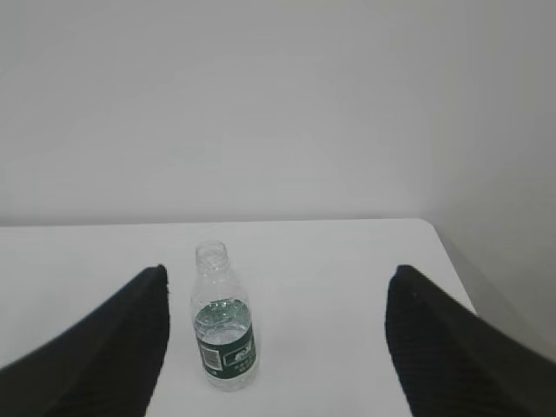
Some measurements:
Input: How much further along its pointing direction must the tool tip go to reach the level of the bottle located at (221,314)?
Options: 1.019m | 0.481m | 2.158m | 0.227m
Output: 0.227m
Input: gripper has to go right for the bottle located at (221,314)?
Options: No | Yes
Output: No
